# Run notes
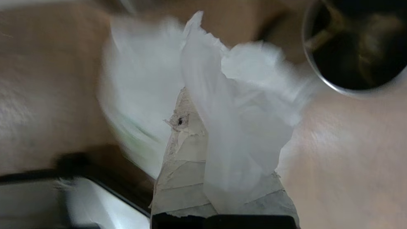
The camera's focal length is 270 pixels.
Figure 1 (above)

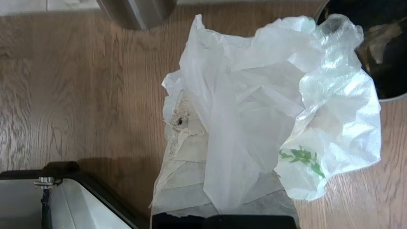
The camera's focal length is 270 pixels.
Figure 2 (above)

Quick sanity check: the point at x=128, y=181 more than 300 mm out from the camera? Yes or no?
yes
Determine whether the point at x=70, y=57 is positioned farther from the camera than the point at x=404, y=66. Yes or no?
yes
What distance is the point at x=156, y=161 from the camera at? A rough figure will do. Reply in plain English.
About 707 mm from the camera.
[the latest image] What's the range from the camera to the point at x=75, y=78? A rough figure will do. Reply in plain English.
It's about 708 mm away.
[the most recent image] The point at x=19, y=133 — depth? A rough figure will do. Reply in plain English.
That's 695 mm.
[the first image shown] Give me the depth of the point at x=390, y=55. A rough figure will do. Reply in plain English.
About 490 mm.
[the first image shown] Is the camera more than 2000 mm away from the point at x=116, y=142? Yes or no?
no
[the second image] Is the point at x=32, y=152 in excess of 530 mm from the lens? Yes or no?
yes
